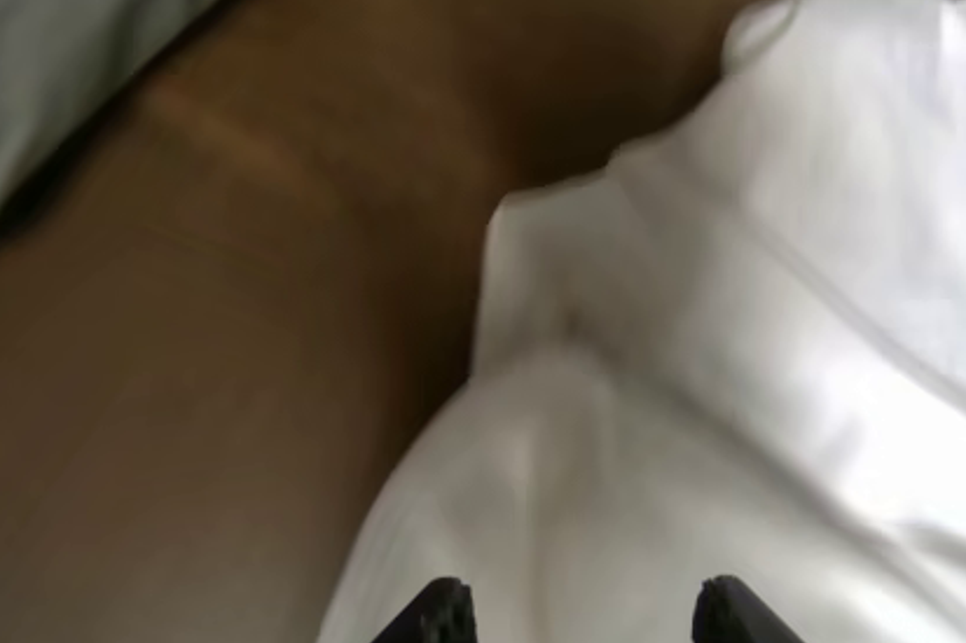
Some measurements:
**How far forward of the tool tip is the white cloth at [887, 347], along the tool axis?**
Around 13.0 centimeters forward.

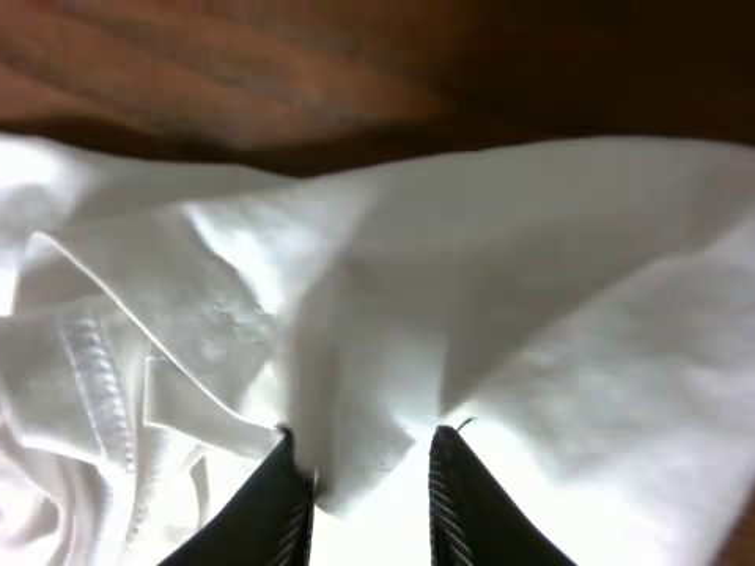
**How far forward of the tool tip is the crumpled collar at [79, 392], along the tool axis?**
Around 3.1 centimeters forward.

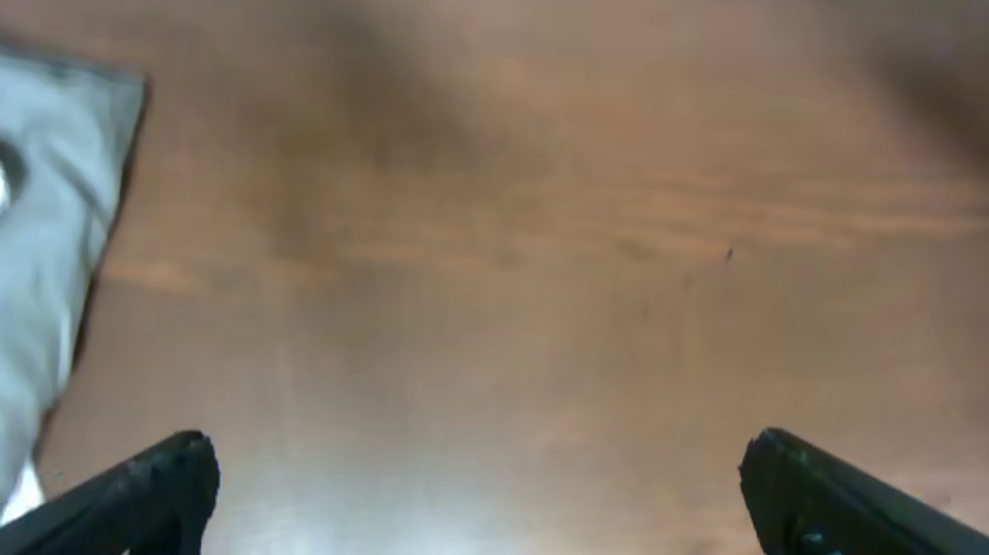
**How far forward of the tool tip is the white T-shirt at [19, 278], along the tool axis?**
Around 14.7 centimeters forward.

